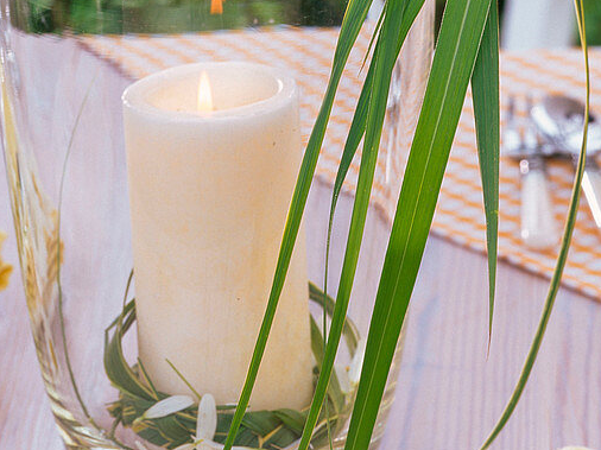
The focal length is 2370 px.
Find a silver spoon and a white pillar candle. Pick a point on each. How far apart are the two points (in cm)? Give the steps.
Silver spoon: at (569, 145), depth ≈ 105.7 cm
White pillar candle: at (217, 229), depth ≈ 77.5 cm
Difference in the image plane ≈ 16.0 cm
Depth difference = 105.7 - 77.5 = 28.2 cm
Straight-line distance = √(difference in the image plane² + depth difference²) = √(16.0² + 28.2²) = 32.4 cm
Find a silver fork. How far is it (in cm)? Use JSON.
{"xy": [530, 175], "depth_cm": 103.2}
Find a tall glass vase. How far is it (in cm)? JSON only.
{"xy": [189, 88], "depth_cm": 77.8}
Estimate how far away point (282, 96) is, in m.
0.772
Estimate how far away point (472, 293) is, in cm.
96.9
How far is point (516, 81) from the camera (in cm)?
114.1
